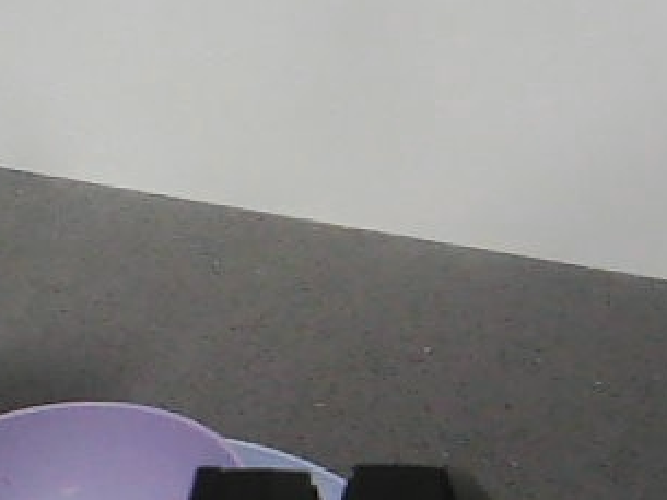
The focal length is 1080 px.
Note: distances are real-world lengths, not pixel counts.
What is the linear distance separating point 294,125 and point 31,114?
20.5 cm

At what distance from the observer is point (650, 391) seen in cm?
56.3

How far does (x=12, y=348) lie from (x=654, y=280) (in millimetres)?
391

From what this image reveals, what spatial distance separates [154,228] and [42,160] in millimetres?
133

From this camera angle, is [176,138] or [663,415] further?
[176,138]

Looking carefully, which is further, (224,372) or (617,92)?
(617,92)

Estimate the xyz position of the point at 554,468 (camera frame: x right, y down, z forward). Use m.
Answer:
(0.102, 0.101, 0.498)

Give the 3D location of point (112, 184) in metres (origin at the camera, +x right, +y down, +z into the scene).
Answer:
(-0.162, -0.048, 0.795)

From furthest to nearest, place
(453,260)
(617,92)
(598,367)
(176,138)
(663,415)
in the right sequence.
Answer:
1. (176,138)
2. (453,260)
3. (617,92)
4. (598,367)
5. (663,415)

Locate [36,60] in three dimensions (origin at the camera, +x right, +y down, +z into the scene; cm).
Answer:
(-21.2, -13.6, 77.5)

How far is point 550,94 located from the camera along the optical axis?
0.67 meters

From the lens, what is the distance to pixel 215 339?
59.7cm

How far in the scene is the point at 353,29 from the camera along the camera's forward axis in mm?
690

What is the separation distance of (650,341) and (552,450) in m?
0.13

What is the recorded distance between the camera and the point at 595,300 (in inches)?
25.89

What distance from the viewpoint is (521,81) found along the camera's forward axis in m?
0.67

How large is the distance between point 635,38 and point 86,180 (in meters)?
0.40

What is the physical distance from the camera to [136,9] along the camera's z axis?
733 mm

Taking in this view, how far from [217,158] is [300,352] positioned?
8.68 inches

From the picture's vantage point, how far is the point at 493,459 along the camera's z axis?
1.647 ft

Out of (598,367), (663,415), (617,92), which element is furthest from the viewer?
(617,92)

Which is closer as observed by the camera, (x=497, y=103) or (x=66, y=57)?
(x=497, y=103)

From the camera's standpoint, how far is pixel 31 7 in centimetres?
75.9
